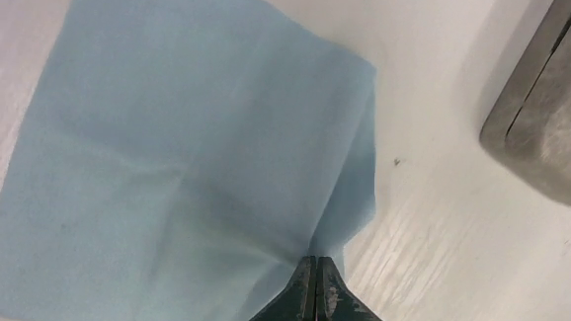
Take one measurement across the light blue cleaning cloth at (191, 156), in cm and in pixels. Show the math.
Real size ≈ 12.3 cm
Endpoints: (13, 156), (373, 156)
Apparent size = 373 - 13 = 360 px
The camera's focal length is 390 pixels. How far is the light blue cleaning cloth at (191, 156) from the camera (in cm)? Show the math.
Distance = focal length · real size / apparent size = 390 · 12.3 / 360 = 13.3 cm
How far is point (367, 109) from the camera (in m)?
0.15
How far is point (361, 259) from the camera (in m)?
0.17
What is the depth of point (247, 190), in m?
0.14
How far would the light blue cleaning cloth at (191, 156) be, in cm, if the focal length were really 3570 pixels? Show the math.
Distance = focal length · real size / apparent size = 3570 · 12.3 / 360 = 122.0 cm
